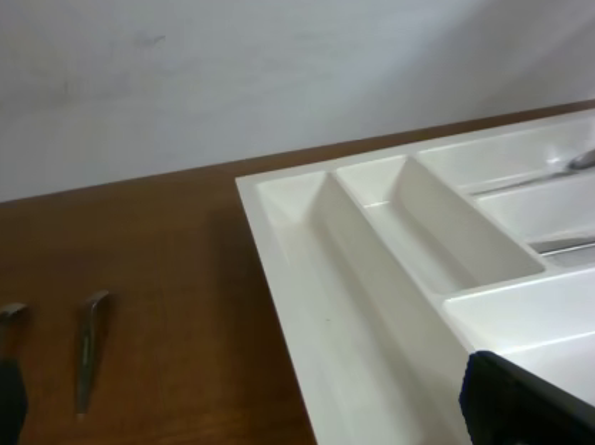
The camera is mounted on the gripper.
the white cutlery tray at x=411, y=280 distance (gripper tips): 0.227m.
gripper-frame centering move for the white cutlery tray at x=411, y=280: Right: 0.105m; down: 0.095m.
